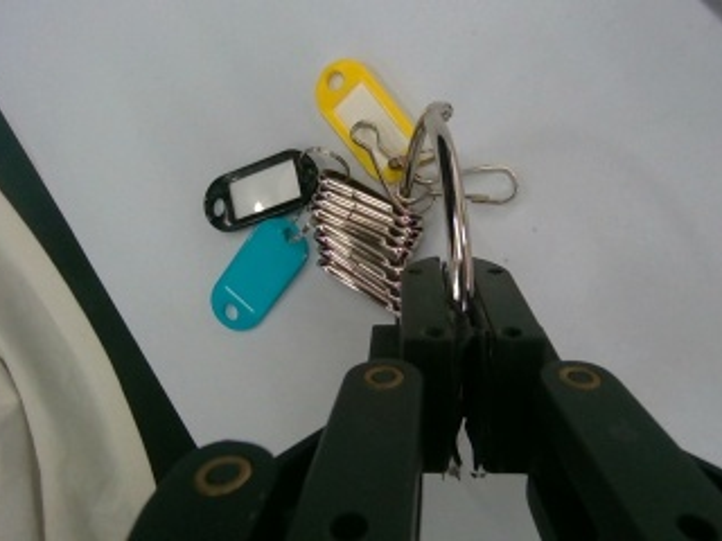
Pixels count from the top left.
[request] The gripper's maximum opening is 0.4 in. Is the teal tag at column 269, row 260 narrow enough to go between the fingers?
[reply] Nope.
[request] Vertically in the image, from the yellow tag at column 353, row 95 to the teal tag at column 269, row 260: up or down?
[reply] down
